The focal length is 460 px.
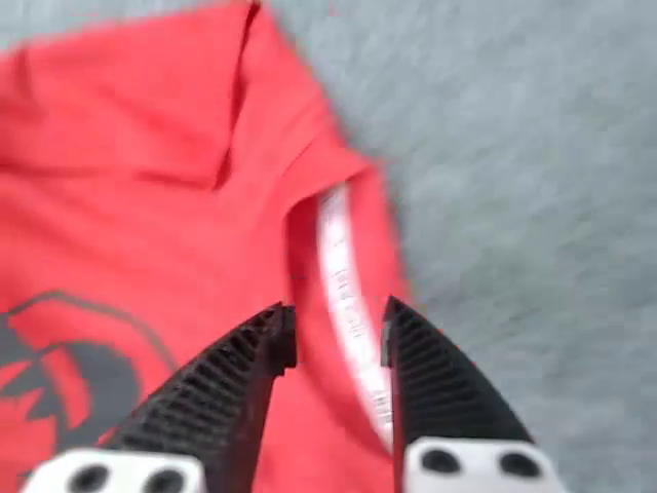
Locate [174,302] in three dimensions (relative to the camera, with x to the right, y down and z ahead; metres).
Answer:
(-0.059, 0.025, 0.185)

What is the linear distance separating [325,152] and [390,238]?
0.134 feet

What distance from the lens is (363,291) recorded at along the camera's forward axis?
174 millimetres

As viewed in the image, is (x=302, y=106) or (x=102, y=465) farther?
(x=302, y=106)

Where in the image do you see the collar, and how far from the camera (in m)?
[343, 277], 0.174 m

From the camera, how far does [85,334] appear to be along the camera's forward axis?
18.7 cm

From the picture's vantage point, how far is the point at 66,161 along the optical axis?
7.71 inches

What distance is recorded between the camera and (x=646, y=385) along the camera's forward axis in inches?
6.66

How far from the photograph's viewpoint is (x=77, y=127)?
0.195m

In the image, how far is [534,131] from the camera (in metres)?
0.177

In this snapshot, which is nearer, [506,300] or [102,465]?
[102,465]

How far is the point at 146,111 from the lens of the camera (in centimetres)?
19.0

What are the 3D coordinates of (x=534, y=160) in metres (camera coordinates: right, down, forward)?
(0.080, -0.030, 0.176)

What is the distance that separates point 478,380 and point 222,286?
113 mm

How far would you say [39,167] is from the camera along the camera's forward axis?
197 mm

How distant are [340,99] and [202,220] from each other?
7.4 centimetres
